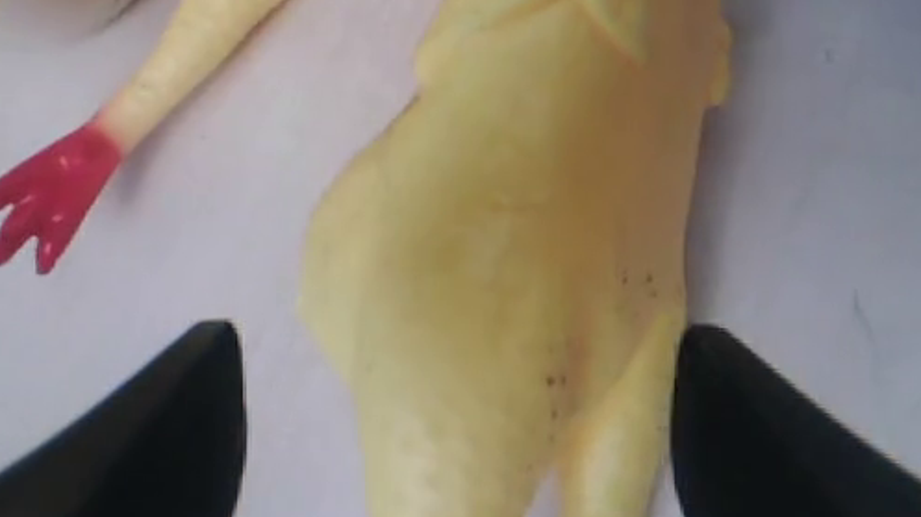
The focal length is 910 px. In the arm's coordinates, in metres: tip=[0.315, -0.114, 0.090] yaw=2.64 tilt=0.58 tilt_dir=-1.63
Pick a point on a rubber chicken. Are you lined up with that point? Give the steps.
Rubber chicken: at (493, 295)
Going straight down, the gripper lands at: (504, 371)
Offset right in the image ≈ -0.002 m
Offset up in the image ≈ 0.012 m
Image right, in the arm's axes = (cos(yaw), sin(yaw)) = (cos(2.64), sin(2.64)) = (-0.877, 0.481)
Image up, in the arm's axes = (-sin(yaw), cos(yaw)) = (-0.481, -0.877)
Move = offset right × image right + offset up × image up = -0.002 × (-0.877, 0.481) + 0.012 × (-0.481, -0.877) = (-0.004, -0.011) m
Target = tip + move = (0.315, -0.114) + (-0.004, -0.011) = (0.311, -0.125) m
Length of the move = √((-0.004)² + (-0.011)²) = 0.012 m
Lined up (within 0.02 m)? 0.012 < 0.02, so yes
